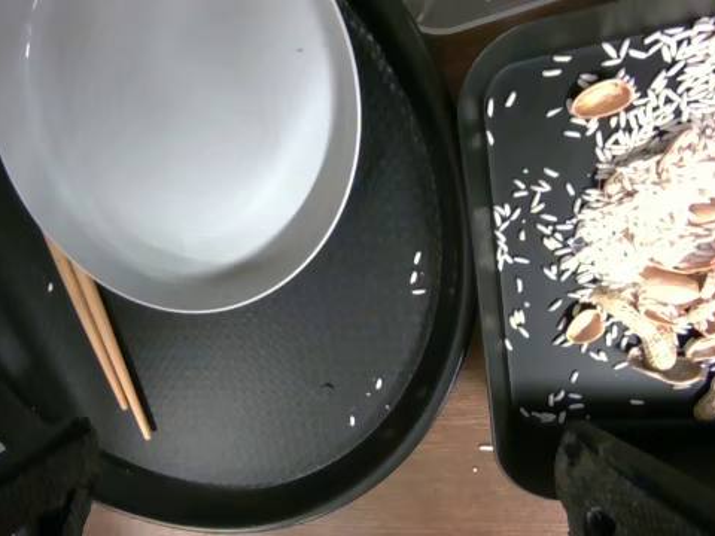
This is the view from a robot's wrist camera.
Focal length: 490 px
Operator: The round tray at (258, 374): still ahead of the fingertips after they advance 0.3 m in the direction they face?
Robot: Nope
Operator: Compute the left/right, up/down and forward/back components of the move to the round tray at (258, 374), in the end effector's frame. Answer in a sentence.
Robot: You'd move 0.038 m to the left, 0.096 m down and 0.149 m forward.
